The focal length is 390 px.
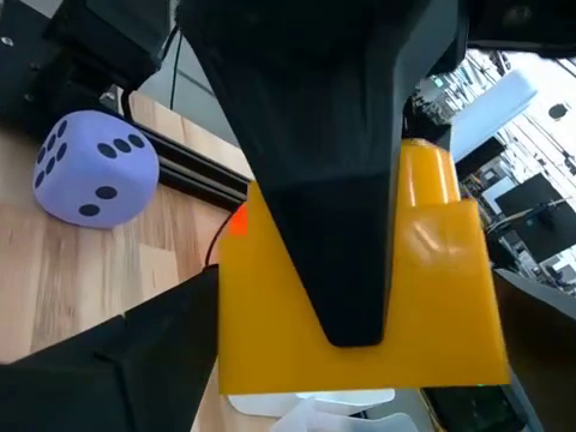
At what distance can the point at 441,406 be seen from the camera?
8.312ft

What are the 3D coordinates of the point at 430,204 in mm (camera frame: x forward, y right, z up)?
(85, 32, 3)

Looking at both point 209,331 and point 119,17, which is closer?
point 209,331

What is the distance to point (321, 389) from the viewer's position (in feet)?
0.277

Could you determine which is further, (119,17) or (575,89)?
(575,89)

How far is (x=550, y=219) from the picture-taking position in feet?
8.887

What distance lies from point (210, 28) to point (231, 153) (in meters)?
0.628

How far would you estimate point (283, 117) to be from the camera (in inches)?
3.37

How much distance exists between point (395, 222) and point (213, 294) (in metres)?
0.046

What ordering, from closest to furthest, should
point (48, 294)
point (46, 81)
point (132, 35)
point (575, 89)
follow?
point (48, 294) → point (132, 35) → point (46, 81) → point (575, 89)

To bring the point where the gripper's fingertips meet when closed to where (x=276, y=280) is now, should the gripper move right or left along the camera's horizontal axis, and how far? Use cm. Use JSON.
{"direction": "left", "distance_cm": 2.3}

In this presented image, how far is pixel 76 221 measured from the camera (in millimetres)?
372

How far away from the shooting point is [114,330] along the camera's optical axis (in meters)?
0.072

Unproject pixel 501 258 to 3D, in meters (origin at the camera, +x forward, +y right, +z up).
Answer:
(2.821, 1.615, -0.323)

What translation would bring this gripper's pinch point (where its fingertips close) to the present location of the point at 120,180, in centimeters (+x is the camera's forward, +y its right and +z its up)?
(24.6, -16.5, 5.0)

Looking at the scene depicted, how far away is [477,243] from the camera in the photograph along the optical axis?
0.080 meters

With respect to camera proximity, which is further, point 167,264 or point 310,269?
point 167,264

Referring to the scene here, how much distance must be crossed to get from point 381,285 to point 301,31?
0.056m

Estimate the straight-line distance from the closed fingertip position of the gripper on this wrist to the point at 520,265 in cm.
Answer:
321.1

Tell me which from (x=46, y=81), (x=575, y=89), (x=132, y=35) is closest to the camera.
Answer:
(x=132, y=35)

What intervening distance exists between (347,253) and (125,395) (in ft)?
0.150

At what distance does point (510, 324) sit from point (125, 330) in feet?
0.281

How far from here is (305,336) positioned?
8.7cm

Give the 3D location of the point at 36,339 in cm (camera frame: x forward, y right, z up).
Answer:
(29.8, -18.0, -8.9)

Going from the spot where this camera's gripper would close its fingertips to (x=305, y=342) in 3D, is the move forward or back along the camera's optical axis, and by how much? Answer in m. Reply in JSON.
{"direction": "back", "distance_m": 0.020}

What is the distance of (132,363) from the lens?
6.5 cm

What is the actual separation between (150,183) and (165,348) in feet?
1.057
